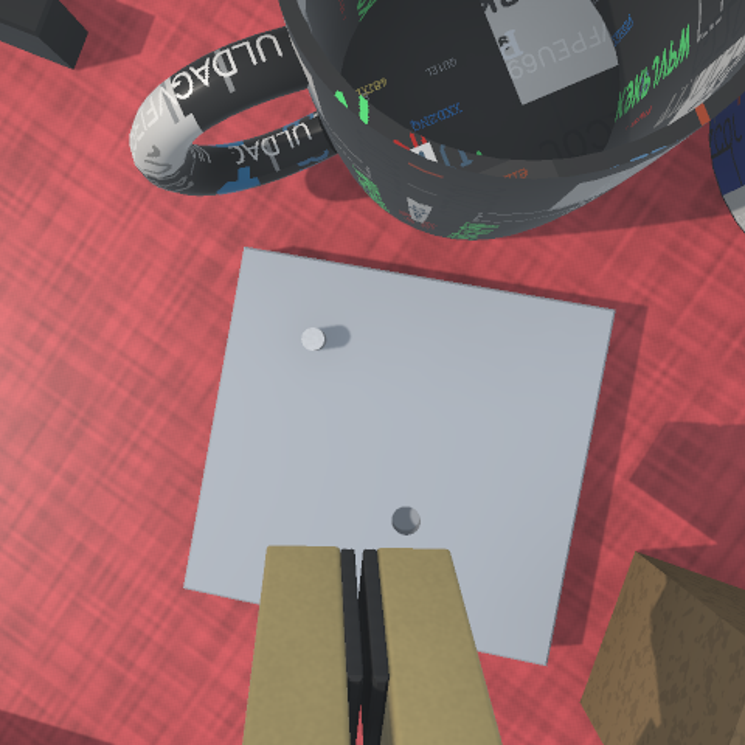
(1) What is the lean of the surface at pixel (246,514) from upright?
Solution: Roughly 90 deg
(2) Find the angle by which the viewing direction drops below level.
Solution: Roughly 89 deg
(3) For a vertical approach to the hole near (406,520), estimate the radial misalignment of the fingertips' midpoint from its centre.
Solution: Roughly 0.010 m
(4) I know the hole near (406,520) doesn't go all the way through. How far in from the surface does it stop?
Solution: Roughly 0.006 m
